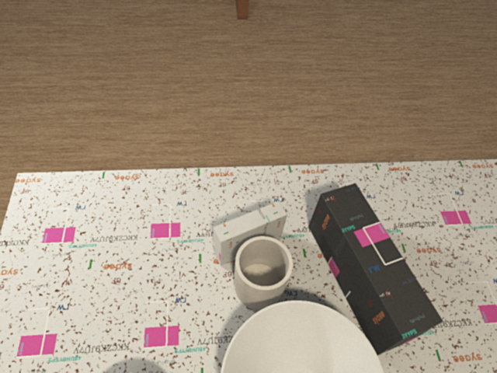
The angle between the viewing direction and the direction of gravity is 34°.
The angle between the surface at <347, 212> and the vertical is 90°.
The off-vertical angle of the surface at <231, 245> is 0°.
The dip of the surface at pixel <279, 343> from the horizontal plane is 52°.
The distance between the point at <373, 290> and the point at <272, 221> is 15.7 cm.
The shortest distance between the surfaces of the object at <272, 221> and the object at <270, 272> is 1.4 cm.
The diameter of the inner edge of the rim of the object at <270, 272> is 6.5 cm.
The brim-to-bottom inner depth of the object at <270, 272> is 8.0 cm.
